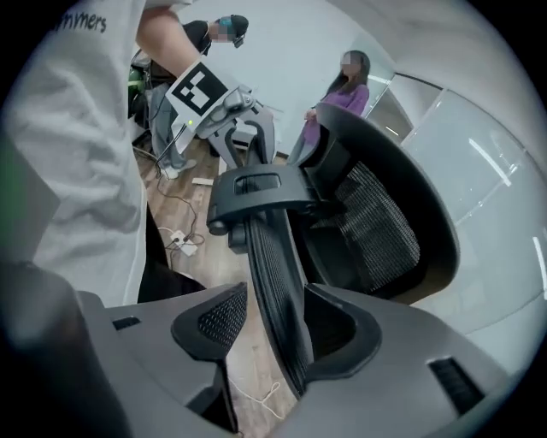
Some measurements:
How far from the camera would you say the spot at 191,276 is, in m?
Estimated at 0.699m.
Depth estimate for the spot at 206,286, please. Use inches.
That's 28.0in.
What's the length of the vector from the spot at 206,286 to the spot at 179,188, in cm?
Close to 85.4cm.
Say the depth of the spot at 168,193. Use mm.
Somewhere near 923mm.
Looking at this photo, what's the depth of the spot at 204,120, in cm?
The depth is 14.9cm.
